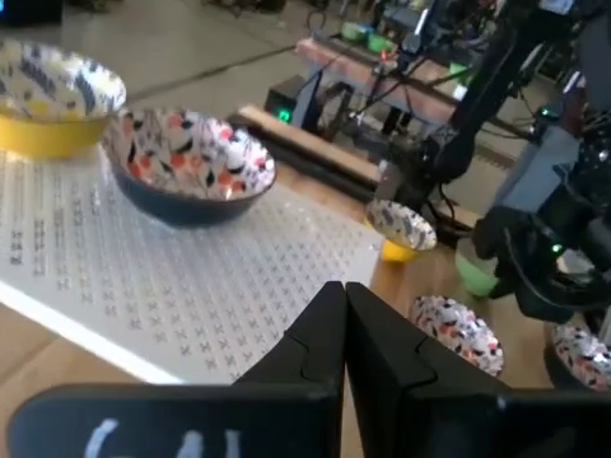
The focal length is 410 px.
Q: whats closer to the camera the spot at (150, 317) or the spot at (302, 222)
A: the spot at (150, 317)
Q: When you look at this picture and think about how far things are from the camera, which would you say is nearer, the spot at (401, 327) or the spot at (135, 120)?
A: the spot at (401, 327)
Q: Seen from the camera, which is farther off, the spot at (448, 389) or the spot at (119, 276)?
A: the spot at (119, 276)
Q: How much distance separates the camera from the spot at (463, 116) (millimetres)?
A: 636 millimeters
